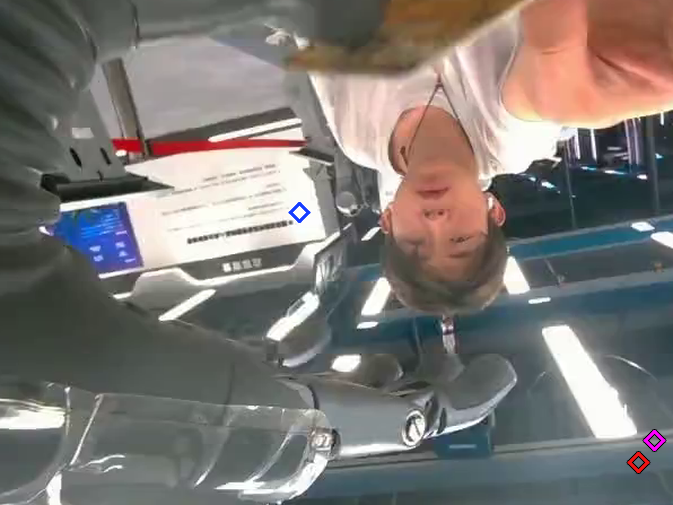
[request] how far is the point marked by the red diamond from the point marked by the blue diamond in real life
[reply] 12.6ft
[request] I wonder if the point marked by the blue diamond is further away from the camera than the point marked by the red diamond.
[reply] yes
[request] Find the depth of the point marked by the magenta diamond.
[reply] 6.7ft
